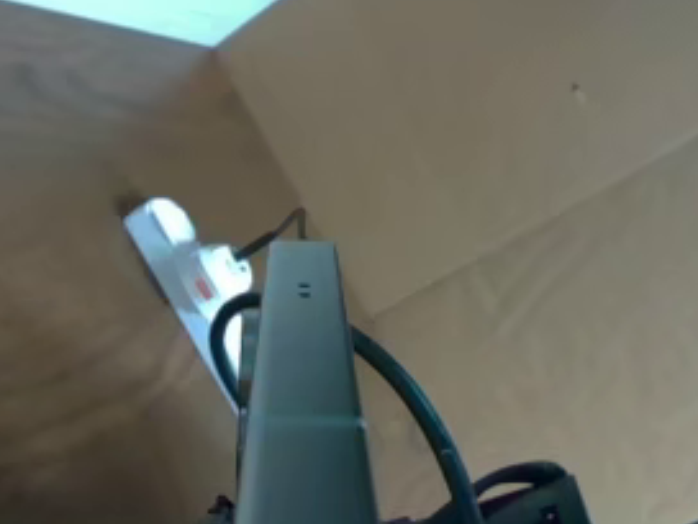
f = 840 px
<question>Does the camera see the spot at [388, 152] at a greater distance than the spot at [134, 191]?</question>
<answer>Yes</answer>
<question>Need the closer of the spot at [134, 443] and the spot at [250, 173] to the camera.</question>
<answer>The spot at [134, 443]</answer>
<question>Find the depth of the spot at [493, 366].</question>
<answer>42.4 inches</answer>
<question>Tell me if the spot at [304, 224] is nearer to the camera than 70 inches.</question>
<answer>Yes</answer>
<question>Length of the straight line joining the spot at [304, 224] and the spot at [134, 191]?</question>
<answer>15.4 inches</answer>
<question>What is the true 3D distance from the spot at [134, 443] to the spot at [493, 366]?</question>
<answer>24.4 inches</answer>
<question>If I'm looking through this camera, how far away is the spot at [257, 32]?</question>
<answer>43.2 inches</answer>
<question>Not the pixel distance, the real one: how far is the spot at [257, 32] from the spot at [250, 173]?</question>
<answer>8.5 inches</answer>
